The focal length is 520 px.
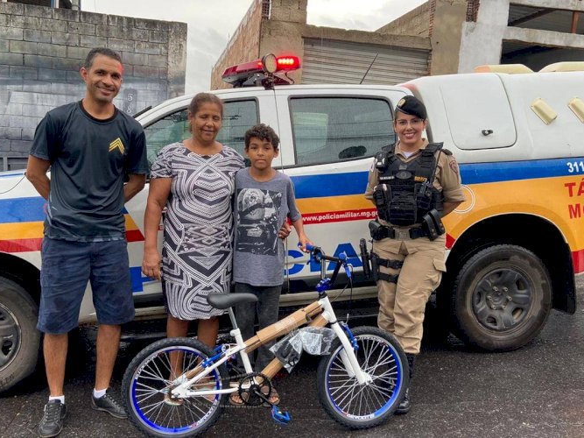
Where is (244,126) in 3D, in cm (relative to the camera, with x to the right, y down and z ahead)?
(-31, -61, 342)

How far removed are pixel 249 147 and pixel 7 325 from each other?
179cm

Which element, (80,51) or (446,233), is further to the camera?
(80,51)

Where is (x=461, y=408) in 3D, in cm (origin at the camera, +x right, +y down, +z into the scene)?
(100, 112, 309)

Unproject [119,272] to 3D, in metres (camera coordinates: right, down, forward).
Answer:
(-0.94, 0.29, 2.81)

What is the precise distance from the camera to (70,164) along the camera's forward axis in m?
2.64

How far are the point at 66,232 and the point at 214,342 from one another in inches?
41.1

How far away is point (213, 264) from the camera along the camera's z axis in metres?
2.85

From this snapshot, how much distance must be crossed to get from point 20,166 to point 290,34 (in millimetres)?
6193

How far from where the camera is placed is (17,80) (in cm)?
794

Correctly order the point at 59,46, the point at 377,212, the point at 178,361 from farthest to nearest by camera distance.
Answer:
1. the point at 59,46
2. the point at 377,212
3. the point at 178,361

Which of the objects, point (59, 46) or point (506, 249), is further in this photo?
point (59, 46)

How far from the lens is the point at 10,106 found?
7899mm

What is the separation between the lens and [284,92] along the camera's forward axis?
3472 millimetres

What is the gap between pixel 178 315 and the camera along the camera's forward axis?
285cm

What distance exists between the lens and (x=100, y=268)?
2.76m

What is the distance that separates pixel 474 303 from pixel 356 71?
861 centimetres

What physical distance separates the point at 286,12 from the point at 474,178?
8268mm

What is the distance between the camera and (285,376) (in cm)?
353

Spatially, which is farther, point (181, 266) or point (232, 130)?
point (232, 130)

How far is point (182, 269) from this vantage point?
9.26 feet

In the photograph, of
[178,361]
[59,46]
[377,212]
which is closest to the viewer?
[178,361]

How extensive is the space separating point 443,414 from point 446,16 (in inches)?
434
